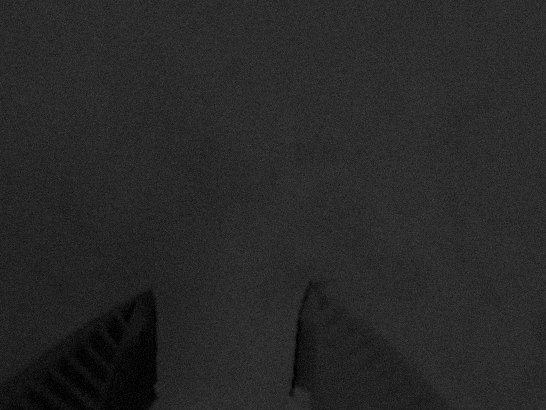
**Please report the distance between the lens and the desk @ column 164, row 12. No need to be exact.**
approximately 17 cm

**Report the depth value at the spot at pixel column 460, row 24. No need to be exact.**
approximately 17 cm

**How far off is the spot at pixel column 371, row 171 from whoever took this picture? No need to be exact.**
approximately 17 cm

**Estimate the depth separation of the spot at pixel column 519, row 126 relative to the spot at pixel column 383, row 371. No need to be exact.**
approximately 6 cm

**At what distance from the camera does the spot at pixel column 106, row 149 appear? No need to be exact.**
approximately 16 cm

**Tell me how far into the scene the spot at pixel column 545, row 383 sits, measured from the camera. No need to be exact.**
approximately 17 cm

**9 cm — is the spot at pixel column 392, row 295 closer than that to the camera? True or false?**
false

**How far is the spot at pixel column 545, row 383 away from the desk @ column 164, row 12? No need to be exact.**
approximately 12 cm

